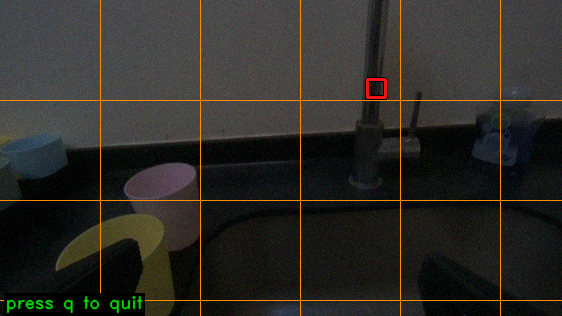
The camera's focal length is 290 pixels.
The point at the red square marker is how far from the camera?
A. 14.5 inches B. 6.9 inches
A
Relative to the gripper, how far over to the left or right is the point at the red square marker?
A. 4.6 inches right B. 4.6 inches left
A
